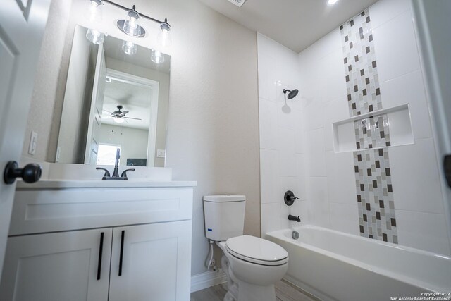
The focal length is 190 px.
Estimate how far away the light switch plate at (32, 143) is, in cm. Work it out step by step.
Endpoints: (35, 131), (31, 155)
Real span ≈ 11.9 cm
Span in the image = sqrt((35 - 31)^2 + (155 - 131)^2) = 24 px
Distance = focal length * real span / span in the image = 190 * 11.9 / 24 = 94.2 cm
